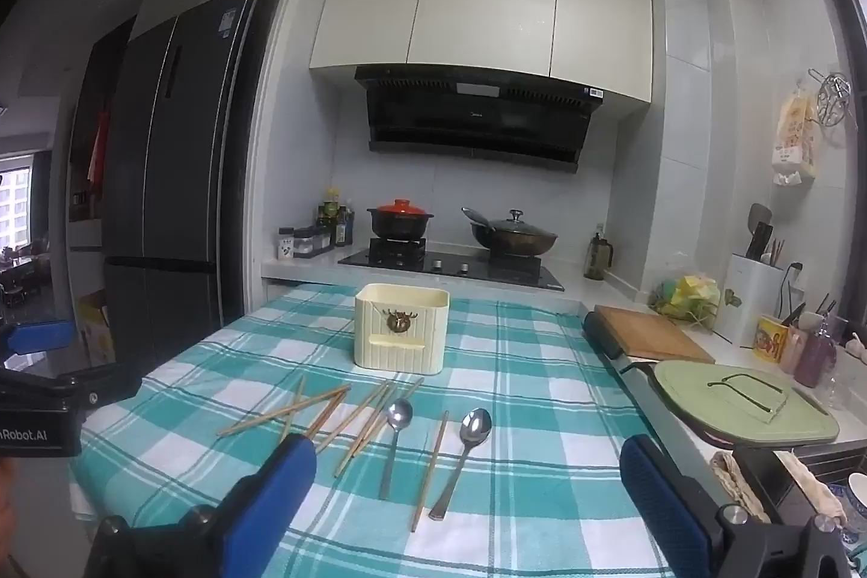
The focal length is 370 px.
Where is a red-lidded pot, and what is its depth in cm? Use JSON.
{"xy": [397, 220], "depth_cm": 125.1}
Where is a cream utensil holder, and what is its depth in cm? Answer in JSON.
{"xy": [400, 323], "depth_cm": 60.7}
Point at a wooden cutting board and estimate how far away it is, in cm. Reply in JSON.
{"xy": [651, 337], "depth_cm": 74.1}
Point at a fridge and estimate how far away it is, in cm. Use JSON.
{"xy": [187, 136], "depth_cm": 88.8}
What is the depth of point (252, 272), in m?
1.03
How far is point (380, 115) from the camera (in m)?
1.27
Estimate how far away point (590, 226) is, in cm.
153.8
